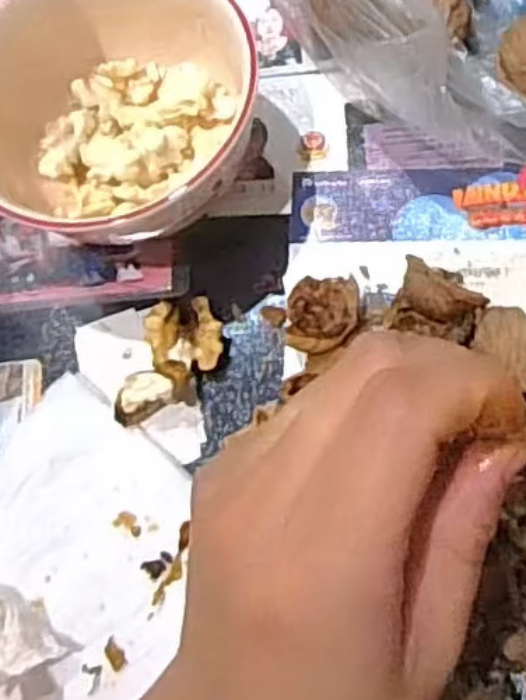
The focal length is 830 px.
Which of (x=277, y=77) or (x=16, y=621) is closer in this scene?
(x=16, y=621)

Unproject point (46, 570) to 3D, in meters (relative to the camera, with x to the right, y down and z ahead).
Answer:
(-0.076, 0.076, 0.319)

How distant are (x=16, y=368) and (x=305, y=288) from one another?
4.71 inches

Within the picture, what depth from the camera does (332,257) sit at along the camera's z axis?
1.092 feet

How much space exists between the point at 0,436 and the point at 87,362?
0.042 m

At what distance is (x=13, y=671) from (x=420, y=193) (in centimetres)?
22.3

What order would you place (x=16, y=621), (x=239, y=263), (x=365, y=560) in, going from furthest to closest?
(x=239, y=263), (x=16, y=621), (x=365, y=560)

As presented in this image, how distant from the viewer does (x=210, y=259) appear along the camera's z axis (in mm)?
342

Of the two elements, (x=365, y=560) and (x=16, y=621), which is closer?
(x=365, y=560)

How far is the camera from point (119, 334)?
1.115 ft

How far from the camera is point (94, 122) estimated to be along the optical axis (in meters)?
0.344

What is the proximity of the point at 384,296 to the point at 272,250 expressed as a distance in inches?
1.96

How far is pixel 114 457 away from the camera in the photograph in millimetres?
325

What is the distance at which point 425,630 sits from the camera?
6.77 inches

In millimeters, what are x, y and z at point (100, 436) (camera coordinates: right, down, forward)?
(-60, 31, 327)

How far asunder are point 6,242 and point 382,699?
0.262m

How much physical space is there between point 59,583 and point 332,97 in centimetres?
21.9

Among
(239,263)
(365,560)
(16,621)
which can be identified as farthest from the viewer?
(239,263)

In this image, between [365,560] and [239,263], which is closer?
[365,560]

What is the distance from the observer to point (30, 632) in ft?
0.989

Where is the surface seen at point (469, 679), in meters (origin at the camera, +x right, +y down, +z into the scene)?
(0.066, 0.103, 0.277)

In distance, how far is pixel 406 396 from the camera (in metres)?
0.151

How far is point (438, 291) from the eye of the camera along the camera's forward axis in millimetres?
292
